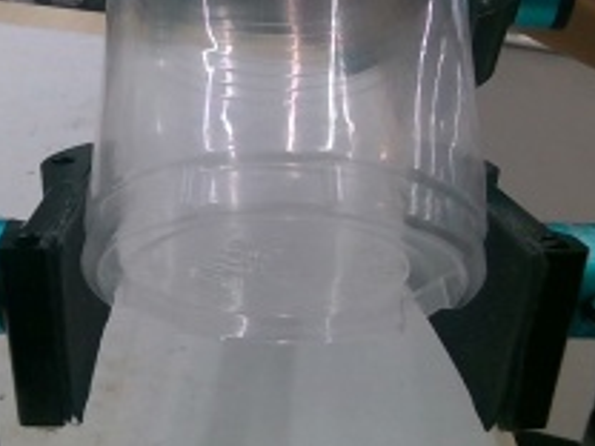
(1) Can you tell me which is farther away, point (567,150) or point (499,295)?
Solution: point (567,150)
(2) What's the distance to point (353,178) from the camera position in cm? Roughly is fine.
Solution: 8 centimetres
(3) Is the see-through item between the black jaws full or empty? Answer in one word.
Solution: Empty
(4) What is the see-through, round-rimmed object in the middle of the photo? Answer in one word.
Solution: Cup
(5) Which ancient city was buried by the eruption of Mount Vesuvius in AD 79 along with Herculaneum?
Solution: Pompeii
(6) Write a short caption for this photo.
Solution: Clear plastic cup between black gripper jaws
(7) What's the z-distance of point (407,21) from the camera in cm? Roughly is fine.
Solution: 8 centimetres
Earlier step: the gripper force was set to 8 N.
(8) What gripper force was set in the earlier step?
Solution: 8 N
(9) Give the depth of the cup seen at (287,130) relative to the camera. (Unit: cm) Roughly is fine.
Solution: 8 centimetres
